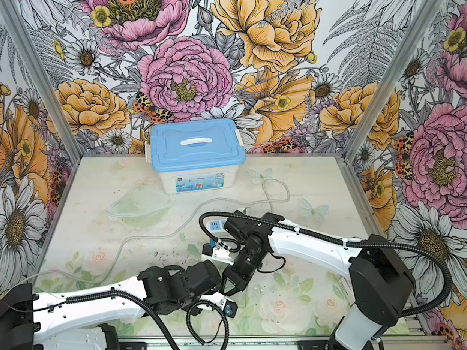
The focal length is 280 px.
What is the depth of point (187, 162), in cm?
98.0
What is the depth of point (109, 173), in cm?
118.3
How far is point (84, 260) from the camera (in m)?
0.935
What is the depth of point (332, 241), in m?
0.515
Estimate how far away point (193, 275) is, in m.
0.581
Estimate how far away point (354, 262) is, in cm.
46.9
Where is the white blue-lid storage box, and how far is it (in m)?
(188, 156), 0.999 m
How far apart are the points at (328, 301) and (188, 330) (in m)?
0.460
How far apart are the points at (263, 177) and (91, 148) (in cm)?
75.4
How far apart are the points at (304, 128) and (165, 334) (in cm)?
96.5
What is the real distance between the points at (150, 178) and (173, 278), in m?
0.627
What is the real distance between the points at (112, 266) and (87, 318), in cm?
46.7
